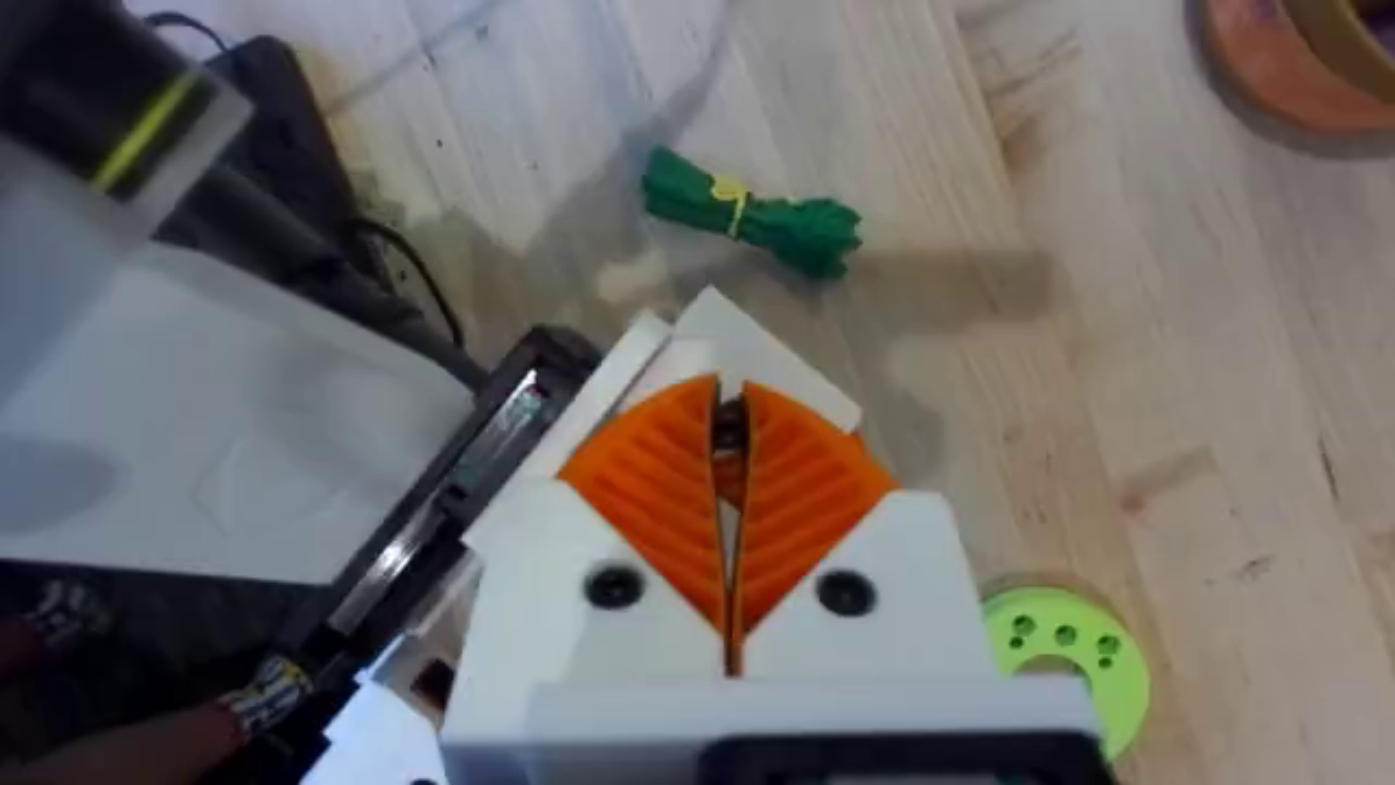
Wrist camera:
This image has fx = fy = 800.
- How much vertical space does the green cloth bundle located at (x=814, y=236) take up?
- I'd say 0.021 meters.
